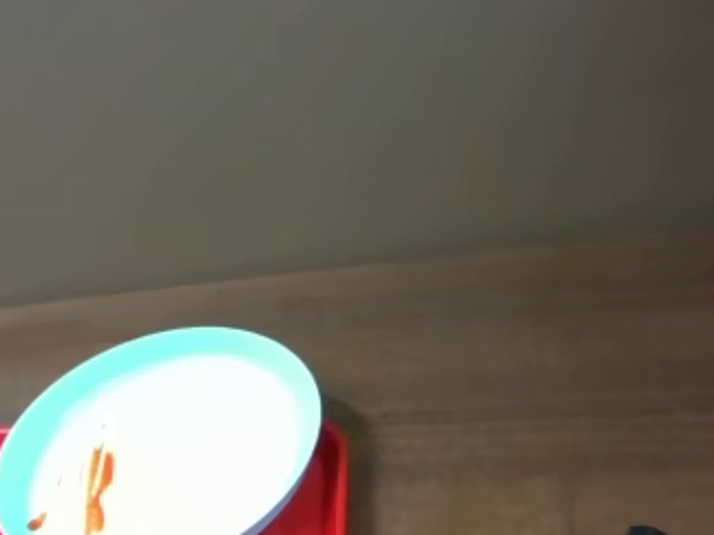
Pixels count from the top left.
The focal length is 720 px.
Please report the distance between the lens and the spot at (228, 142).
The spot at (228, 142) sits about 0.592 m away.

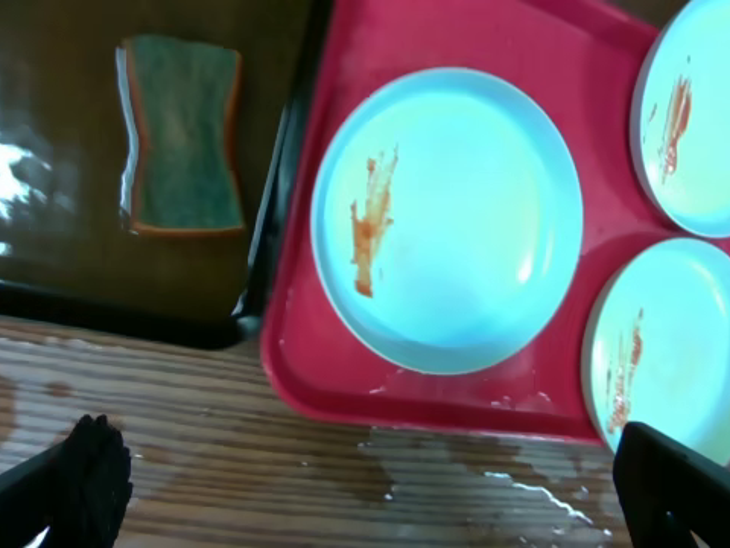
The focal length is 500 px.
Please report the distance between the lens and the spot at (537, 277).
The spot at (537, 277) sits about 0.333 m away.

